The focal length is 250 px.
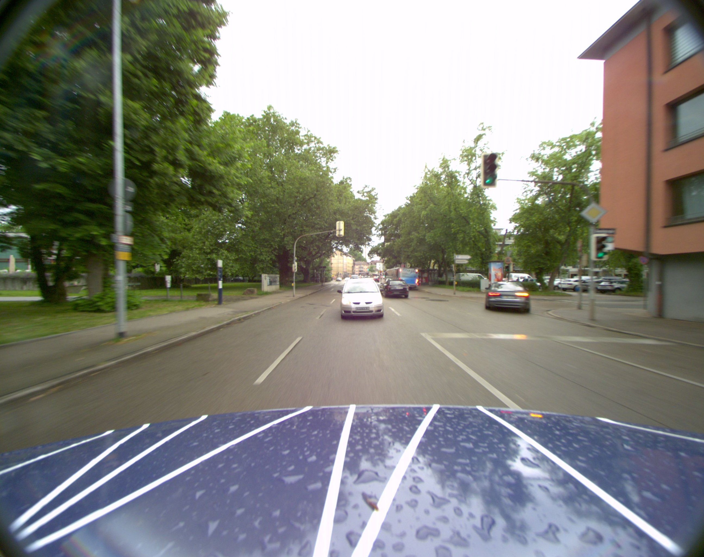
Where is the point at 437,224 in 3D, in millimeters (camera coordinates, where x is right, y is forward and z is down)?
(11201, 33062, -7529)

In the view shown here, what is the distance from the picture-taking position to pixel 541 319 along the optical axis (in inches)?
412

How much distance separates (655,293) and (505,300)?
5.00 meters

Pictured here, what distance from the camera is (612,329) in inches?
329

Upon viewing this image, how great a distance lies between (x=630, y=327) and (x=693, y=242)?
3.30 metres

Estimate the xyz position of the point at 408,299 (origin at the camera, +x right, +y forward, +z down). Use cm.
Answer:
(407, 1810, 135)

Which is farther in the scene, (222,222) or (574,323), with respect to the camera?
(222,222)

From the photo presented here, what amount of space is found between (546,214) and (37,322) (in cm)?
3617

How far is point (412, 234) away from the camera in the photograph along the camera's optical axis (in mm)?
38066

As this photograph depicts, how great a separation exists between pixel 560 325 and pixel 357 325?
7608 mm

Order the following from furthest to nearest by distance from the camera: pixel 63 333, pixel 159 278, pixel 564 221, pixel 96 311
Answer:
pixel 159 278 > pixel 564 221 > pixel 96 311 > pixel 63 333

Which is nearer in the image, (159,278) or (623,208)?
(623,208)

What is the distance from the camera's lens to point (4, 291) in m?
23.8

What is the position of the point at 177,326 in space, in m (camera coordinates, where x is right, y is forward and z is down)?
(-6.15, 8.64, 1.58)

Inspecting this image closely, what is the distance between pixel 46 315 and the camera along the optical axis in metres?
9.47

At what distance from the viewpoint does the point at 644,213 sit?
31.2 feet

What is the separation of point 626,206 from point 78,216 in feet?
68.7

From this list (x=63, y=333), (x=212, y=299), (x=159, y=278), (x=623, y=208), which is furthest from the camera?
(x=159, y=278)

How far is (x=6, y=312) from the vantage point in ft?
33.5

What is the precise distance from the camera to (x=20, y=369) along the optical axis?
464 cm

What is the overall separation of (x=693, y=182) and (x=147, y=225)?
21.4 metres

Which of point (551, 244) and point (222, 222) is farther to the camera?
point (551, 244)

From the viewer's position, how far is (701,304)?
825 centimetres
